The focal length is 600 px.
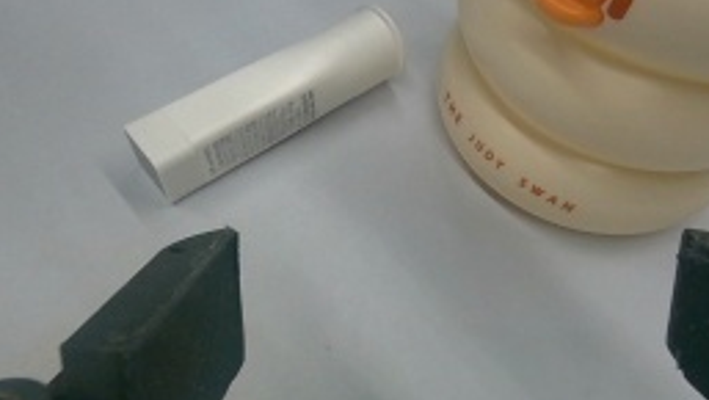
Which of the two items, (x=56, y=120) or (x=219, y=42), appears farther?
(x=219, y=42)

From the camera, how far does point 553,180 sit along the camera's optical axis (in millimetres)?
162

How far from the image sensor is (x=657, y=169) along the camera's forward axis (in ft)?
0.49

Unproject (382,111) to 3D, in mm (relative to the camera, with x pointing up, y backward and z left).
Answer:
(30, -207, -10)

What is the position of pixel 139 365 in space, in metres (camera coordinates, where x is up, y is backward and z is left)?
(-0.019, -0.068, 0.024)

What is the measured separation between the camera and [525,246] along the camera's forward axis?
180 millimetres

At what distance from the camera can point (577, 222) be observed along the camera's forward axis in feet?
0.56

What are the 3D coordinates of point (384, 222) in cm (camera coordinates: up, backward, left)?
(-0.7, -18.2, -1.0)

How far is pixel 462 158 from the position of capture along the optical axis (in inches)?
7.78

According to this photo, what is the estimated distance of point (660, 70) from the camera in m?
0.12

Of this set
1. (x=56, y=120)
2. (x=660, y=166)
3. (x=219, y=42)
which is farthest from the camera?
(x=219, y=42)

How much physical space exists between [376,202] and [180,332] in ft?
0.37

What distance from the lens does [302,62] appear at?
18.4 cm

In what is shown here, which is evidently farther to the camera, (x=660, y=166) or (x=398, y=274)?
(x=398, y=274)

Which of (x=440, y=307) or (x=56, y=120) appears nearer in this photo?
(x=440, y=307)

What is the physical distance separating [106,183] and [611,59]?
0.468ft

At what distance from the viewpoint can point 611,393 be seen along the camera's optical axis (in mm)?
156

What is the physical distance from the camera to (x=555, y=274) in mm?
175

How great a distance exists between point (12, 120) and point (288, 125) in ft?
0.28

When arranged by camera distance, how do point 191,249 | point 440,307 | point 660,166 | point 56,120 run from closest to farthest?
1. point 191,249
2. point 660,166
3. point 440,307
4. point 56,120

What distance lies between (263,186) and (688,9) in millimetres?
122

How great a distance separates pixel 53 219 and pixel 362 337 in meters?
0.09
